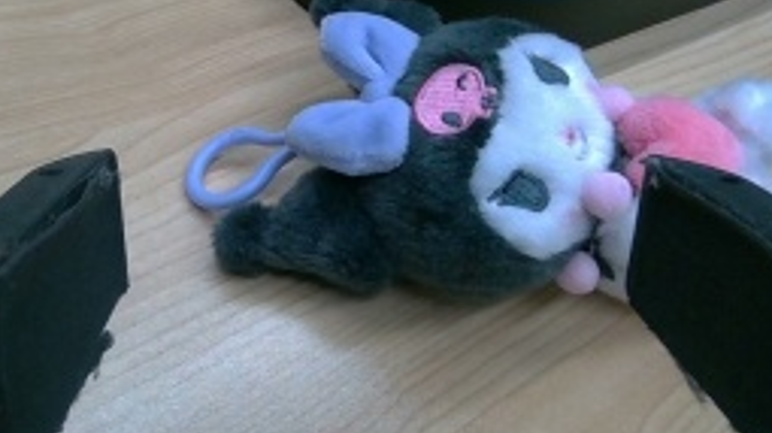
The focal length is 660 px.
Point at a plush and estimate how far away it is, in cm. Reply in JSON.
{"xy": [464, 195], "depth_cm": 14.1}
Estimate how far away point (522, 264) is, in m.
0.14
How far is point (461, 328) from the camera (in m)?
0.16
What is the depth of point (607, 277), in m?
0.15
